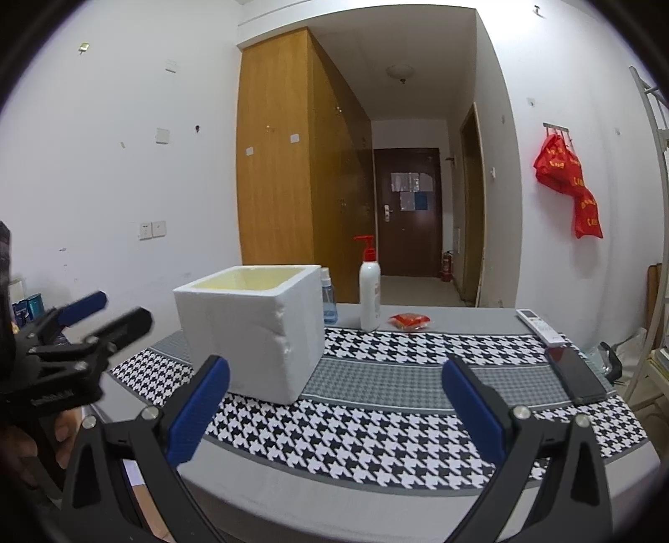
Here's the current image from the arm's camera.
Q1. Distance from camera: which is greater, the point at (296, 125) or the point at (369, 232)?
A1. The point at (369, 232)

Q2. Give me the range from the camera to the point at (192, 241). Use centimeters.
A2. 134 centimetres

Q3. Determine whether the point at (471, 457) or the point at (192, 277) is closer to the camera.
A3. The point at (471, 457)

